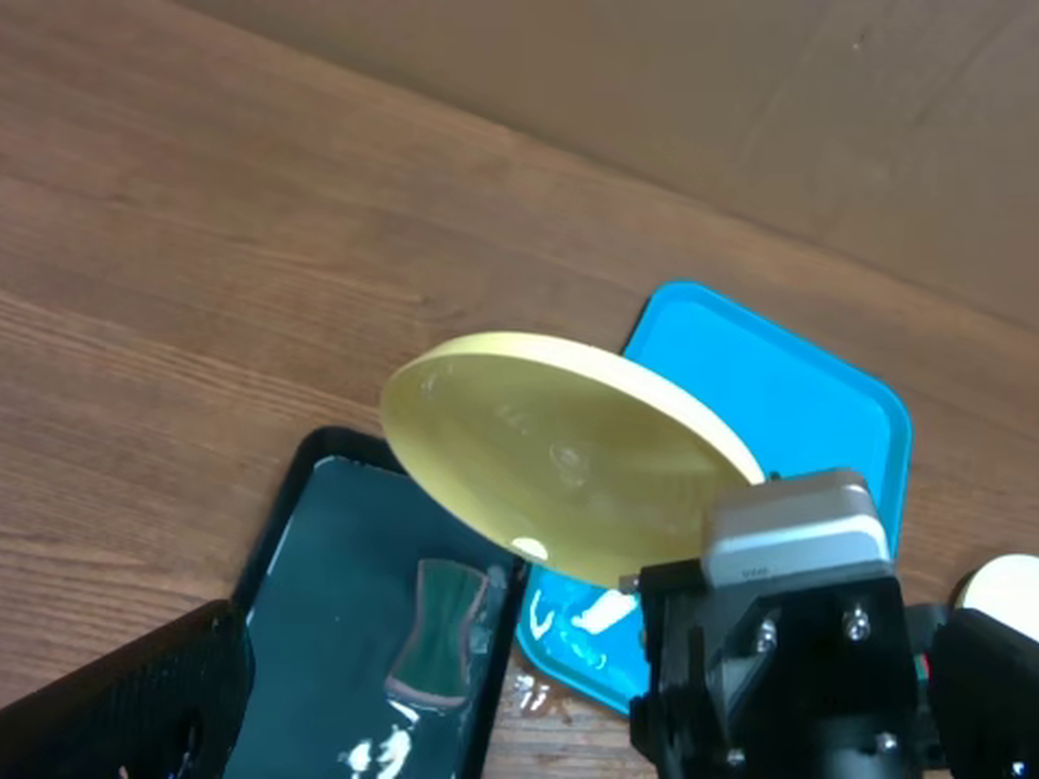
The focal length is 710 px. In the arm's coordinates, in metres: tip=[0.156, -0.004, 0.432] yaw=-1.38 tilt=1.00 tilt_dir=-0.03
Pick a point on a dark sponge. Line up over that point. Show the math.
Dark sponge: pixel (440, 628)
Spot straight below the gripper: (373, 747)
Offset right in the image ≈ 0.034 m
Offset up in the image ≈ 0.078 m
Image right, in the arm's axes = (cos(yaw), sin(yaw)) = (cos(-1.38), sin(-1.38)) = (0.190, -0.982)
Image up, in the arm's axes = (-sin(yaw), cos(yaw)) = (0.982, 0.190)
Move = offset right × image right + offset up × image up = 0.034 × (0.190, -0.982) + 0.078 × (0.982, 0.190) = (0.083, -0.019) m
Target = tip + move = (0.156, -0.004) + (0.083, -0.019) = (0.239, -0.023) m
Distance to move = √(0.083² + (-0.019)²) = 0.085 m
Already lined up (within 0.02 m)? 0.085 ≥ 0.02, so no
